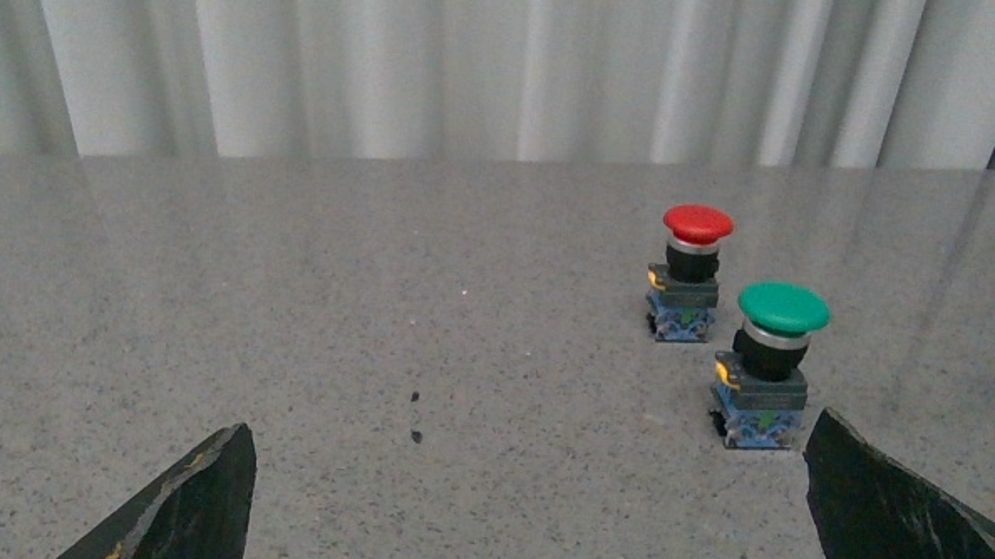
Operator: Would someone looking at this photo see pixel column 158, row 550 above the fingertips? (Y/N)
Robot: N
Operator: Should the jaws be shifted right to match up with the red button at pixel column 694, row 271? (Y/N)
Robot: Y
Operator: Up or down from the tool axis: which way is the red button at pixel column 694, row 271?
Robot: down
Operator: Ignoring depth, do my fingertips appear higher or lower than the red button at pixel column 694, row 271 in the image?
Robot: lower
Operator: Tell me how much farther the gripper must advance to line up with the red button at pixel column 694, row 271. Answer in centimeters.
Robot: 25.9 cm
